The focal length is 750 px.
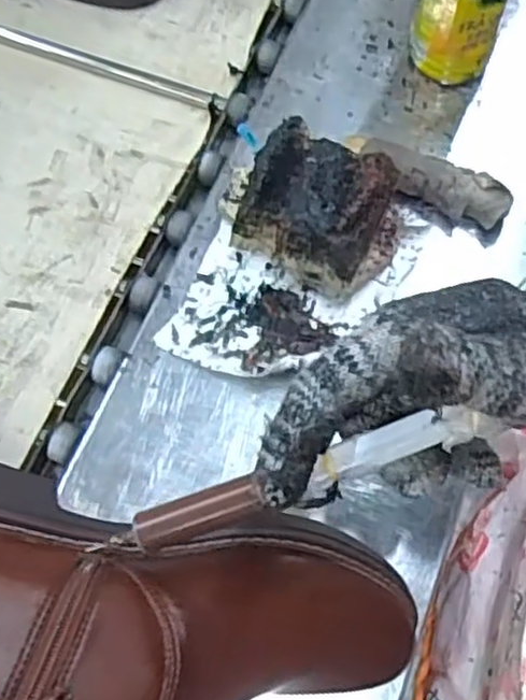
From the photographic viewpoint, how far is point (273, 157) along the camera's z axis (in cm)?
43.2

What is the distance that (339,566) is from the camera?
366mm

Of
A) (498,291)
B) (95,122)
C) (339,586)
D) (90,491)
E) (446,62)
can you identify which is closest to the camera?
(498,291)

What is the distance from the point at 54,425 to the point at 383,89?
33.7 centimetres

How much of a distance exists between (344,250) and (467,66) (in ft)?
0.66

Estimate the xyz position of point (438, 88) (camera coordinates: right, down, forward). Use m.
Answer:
(0.133, -0.198, 0.552)

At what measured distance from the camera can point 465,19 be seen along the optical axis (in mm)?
486

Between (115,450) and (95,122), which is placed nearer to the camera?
(115,450)

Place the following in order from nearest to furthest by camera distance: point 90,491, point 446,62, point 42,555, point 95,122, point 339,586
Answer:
point 42,555 → point 339,586 → point 90,491 → point 446,62 → point 95,122

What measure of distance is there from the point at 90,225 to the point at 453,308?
0.34 metres

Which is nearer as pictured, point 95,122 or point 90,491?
point 90,491

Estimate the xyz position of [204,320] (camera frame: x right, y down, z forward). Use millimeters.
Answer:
(-36, -19, 490)

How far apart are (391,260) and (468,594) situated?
0.22 m

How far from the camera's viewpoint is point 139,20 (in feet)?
2.06

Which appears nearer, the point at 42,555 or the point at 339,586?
the point at 42,555

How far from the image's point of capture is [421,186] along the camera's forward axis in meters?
0.50

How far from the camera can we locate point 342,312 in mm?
489

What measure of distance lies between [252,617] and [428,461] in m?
0.10

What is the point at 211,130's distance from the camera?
1.968 ft

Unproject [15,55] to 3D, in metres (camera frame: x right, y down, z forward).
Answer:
(-0.197, -0.238, 0.621)

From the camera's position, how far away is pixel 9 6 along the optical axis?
2.093 ft

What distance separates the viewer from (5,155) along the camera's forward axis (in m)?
0.58

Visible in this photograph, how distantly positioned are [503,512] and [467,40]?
319 millimetres
